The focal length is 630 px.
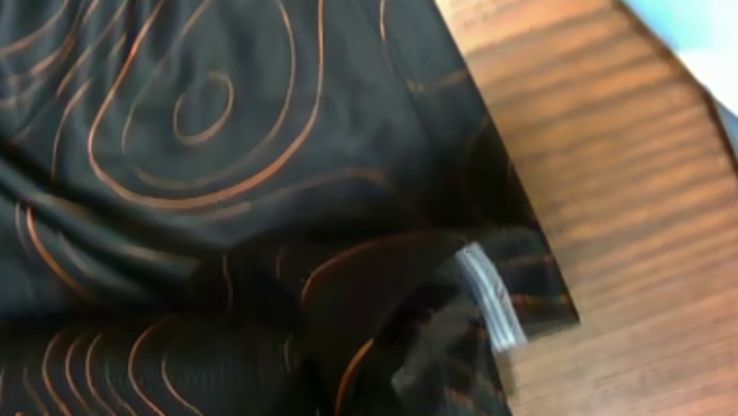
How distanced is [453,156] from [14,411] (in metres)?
0.182

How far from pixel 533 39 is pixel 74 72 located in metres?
0.150

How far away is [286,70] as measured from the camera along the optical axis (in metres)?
0.198

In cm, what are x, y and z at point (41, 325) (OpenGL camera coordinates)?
(-12.1, -4.3, -23.0)

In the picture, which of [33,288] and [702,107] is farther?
[33,288]

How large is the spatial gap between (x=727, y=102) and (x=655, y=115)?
22 mm

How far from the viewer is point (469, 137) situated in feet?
0.647

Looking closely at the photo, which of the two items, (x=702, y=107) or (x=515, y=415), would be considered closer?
(x=702, y=107)

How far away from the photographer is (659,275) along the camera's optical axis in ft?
0.662

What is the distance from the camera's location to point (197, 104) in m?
0.204

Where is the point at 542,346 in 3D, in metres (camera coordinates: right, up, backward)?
(0.056, -0.045, -0.212)

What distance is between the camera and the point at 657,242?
0.654 feet

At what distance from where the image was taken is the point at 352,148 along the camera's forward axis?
202 mm

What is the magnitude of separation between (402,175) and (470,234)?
0.028 metres

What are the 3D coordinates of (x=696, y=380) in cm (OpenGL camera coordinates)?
(10.4, -5.4, -20.9)

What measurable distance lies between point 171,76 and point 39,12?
0.051 m

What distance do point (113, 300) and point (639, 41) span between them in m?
0.194

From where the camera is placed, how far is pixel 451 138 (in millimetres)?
198

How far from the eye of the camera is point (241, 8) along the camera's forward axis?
0.195 meters

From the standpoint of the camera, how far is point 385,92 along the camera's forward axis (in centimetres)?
19.7

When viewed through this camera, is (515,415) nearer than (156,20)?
No
